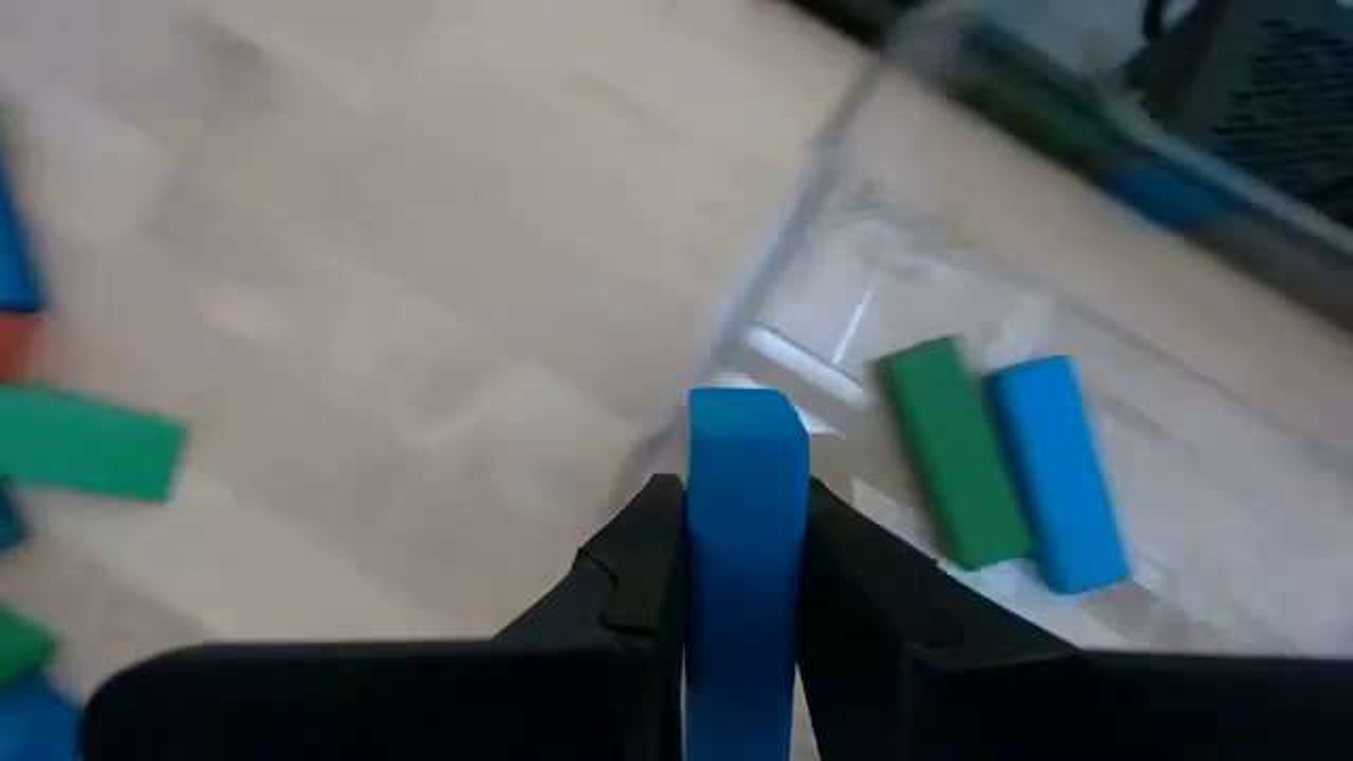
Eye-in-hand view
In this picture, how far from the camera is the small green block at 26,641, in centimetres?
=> Around 23.0 cm.
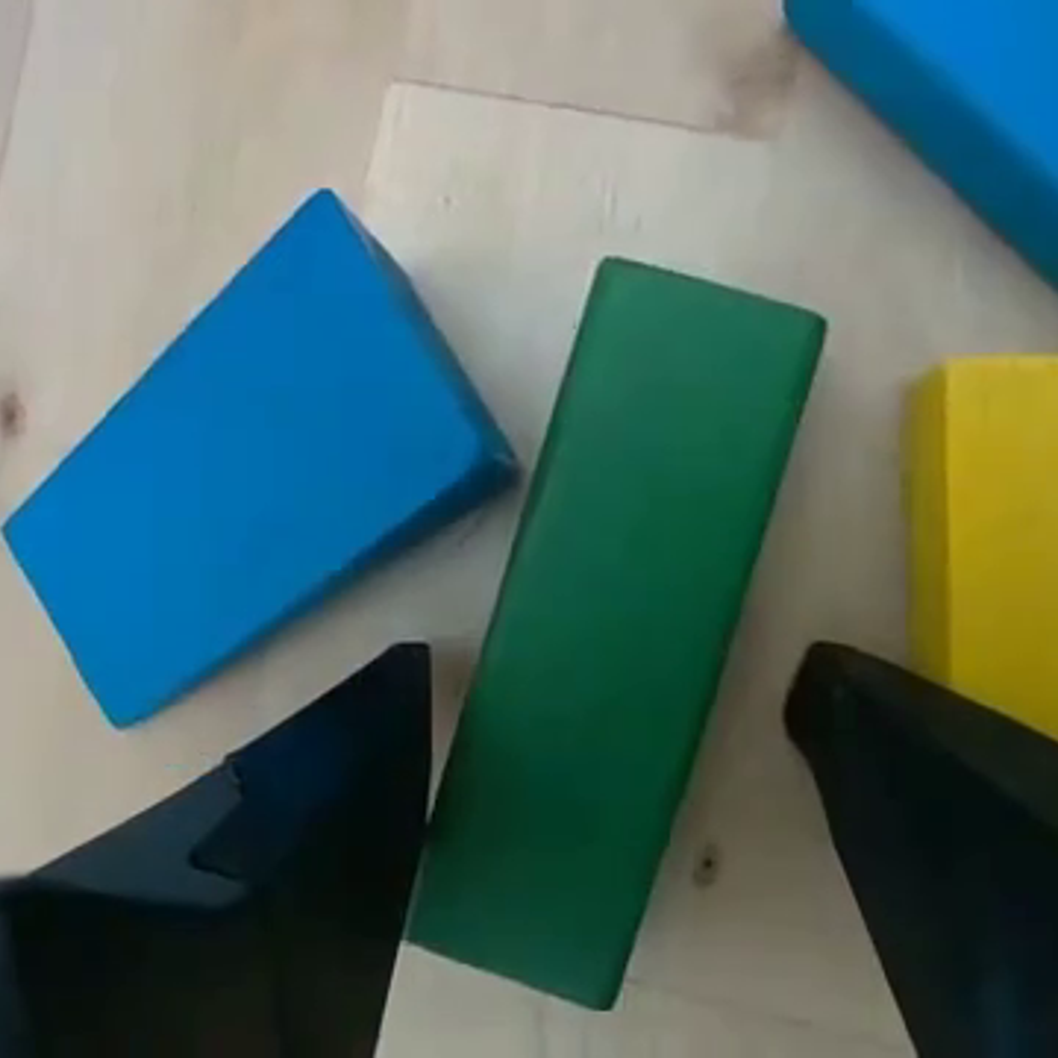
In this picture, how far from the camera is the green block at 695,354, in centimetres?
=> Around 8.8 cm.
